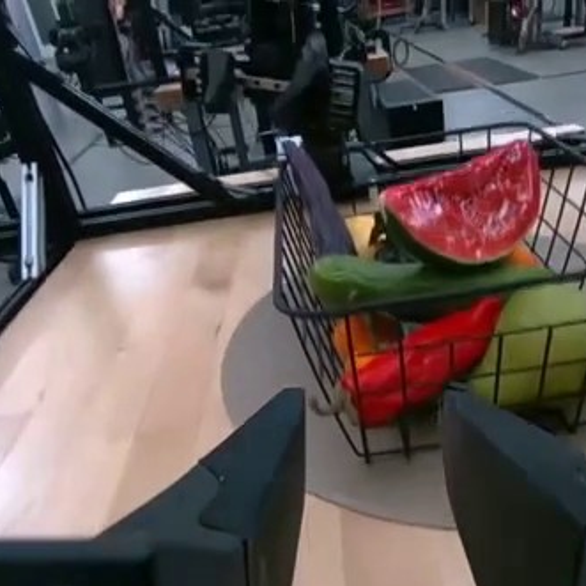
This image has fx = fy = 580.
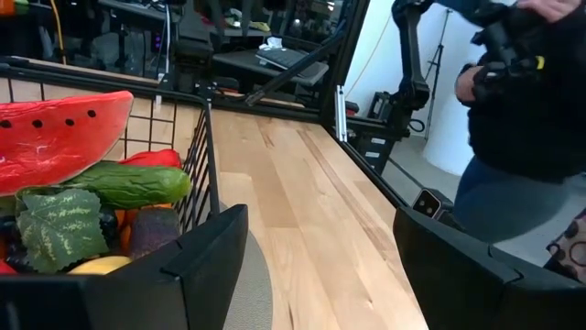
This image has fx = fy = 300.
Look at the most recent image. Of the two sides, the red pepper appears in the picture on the left.
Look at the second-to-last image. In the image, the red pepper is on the right.
